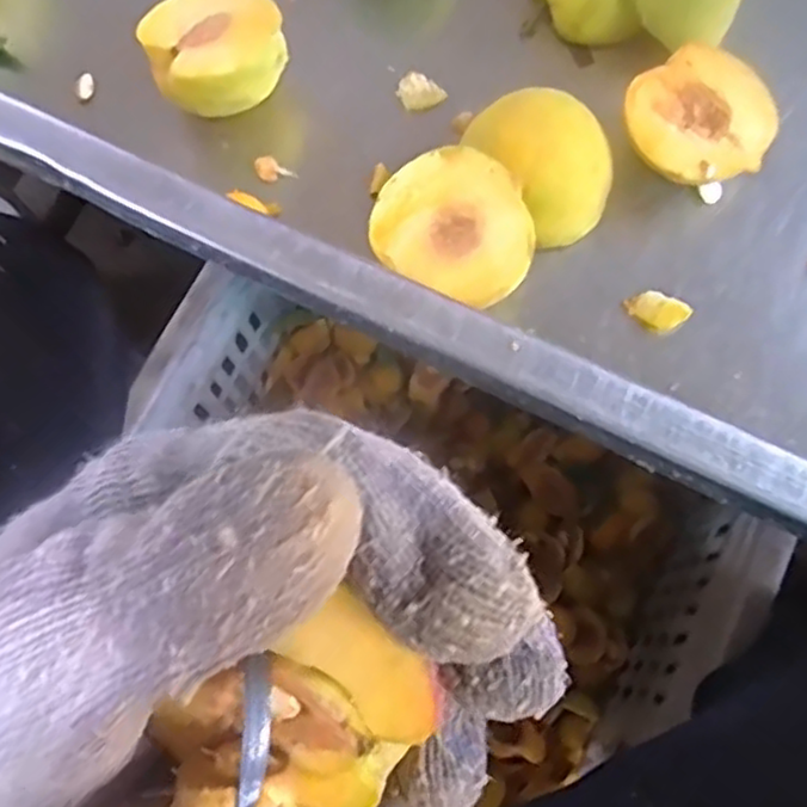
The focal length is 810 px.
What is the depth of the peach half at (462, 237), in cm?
32.6
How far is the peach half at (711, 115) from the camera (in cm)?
34.3
